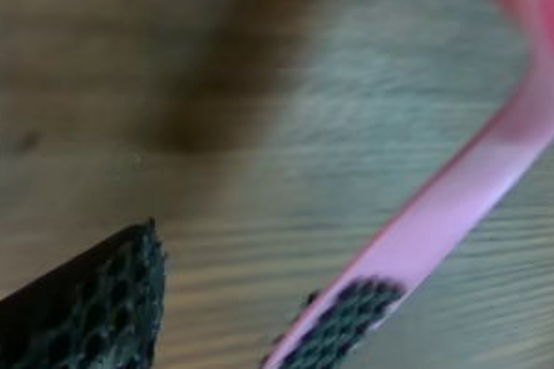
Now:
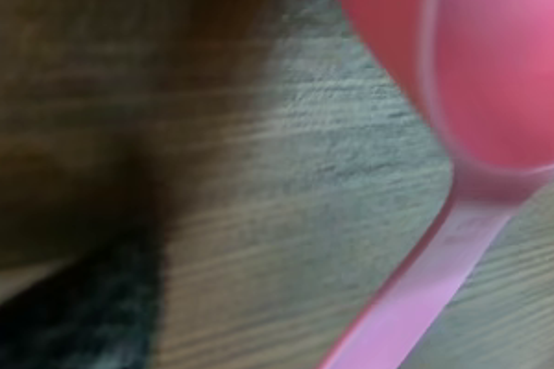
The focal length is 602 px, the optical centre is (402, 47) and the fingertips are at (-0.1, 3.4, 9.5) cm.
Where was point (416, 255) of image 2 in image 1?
[467, 151]
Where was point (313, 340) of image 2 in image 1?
[343, 256]
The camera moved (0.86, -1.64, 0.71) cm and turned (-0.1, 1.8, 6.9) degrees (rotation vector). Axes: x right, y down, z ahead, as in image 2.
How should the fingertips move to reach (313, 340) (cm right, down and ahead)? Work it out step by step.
Same point in image 1: (343, 256)
Lens distortion: small
Without the rotation = (343, 256) rotated by (0.1, -1.8, -6.9) degrees = (350, 262)
Disparity in y = 262 - 340 = -78 px
Pixels from centre = 262 - 47 = 215 px
Depth = (focal length * move down - pixels from centre * move ahead) / disparity = (602 * (-1.64) - 215 * 0.71) / (-78) = (-987.28 - 152.65) / (-78) = -1139.93 / (-78) = 14.6 cm
Right of the camera = (x - centre x) * depth / focal length = (313 - 402) * 14.6 / 602 = -2.2 cm
Down from the camera = (y - centre y) * depth / focal length = (340 - 47) * 14.6 / 602 = 7.1 cm
Offset = (right, down, depth) - fingertips = (-2.2, 7.1, 14.6) - (-0.1, 3.4, 9.5) = (-2.1, 3.7, 5.1) cm
If I closed now, would that point be between the fingertips? no
